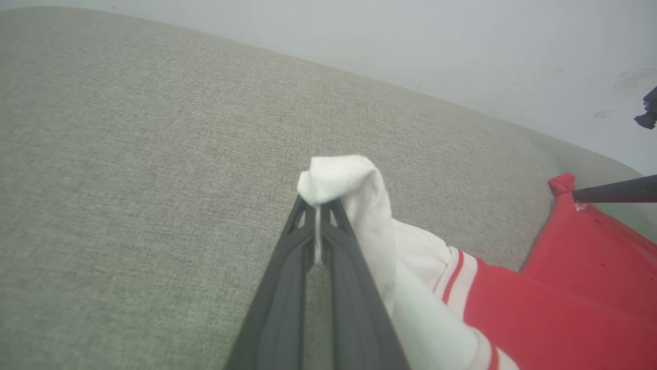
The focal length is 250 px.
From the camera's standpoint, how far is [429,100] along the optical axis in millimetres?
342

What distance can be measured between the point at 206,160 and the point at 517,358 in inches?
8.47

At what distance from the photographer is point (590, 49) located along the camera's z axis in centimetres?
48.5

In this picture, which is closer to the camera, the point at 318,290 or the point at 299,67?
the point at 318,290

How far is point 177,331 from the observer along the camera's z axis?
0.105 metres

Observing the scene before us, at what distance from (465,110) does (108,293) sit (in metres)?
0.416

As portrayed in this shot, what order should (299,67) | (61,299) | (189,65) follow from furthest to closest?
(299,67)
(189,65)
(61,299)

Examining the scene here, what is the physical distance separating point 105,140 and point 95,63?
0.362 ft

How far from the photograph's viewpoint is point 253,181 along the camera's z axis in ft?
0.548

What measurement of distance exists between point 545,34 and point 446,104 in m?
0.338

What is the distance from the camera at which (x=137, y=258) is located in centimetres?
11.8

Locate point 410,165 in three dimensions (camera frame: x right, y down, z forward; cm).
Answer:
(7.3, -1.1, 22.3)

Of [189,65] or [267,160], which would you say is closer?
[267,160]

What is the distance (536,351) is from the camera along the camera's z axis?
0.427 ft

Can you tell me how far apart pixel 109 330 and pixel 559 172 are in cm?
42.7

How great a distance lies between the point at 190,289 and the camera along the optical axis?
0.383 feet

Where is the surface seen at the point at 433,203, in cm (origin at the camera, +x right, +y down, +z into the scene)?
(8.4, 2.1, 19.8)

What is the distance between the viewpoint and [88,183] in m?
0.134

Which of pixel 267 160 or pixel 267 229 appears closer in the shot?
pixel 267 229

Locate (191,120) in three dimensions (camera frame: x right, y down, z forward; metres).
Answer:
(-0.104, -0.043, 0.189)

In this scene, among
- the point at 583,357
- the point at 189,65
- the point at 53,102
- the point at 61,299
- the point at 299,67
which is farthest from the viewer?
the point at 299,67

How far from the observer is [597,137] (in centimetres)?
63.9

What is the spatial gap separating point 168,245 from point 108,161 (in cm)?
7.1
